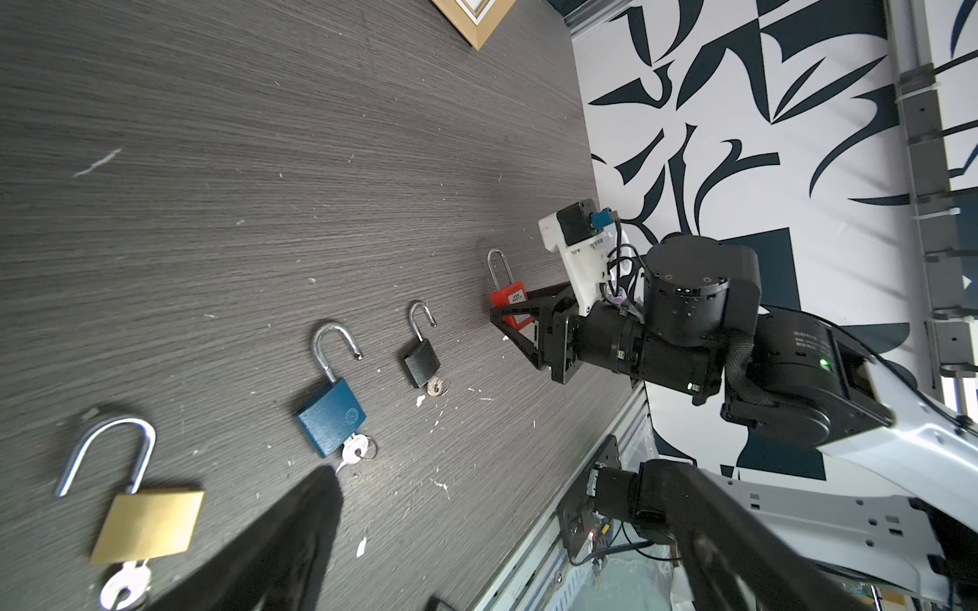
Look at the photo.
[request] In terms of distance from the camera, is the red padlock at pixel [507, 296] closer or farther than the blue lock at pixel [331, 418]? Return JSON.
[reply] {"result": "farther"}
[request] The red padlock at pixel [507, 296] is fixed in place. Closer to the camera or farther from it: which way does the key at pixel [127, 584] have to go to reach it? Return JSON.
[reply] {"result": "farther"}
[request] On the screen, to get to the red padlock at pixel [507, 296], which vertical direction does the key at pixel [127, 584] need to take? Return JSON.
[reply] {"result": "up"}
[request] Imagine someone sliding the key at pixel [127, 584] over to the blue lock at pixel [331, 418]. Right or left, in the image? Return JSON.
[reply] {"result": "right"}
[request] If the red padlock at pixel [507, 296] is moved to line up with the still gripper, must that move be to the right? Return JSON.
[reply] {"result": false}
